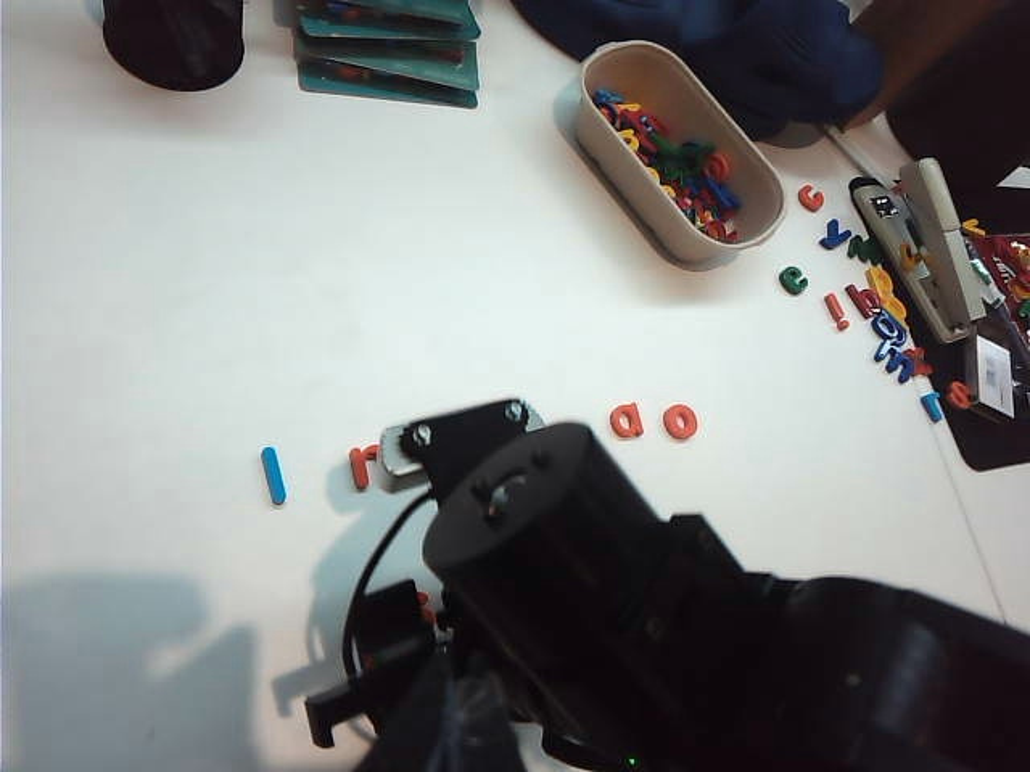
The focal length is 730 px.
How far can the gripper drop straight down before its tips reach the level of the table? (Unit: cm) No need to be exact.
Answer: 31
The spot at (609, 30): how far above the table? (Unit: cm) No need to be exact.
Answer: 4
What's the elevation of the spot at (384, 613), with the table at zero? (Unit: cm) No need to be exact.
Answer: 10
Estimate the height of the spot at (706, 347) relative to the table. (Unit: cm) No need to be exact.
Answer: 0
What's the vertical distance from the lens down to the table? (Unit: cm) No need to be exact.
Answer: 41
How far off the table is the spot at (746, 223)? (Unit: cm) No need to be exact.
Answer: 2
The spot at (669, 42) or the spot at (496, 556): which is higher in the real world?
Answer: spot at (496, 556)
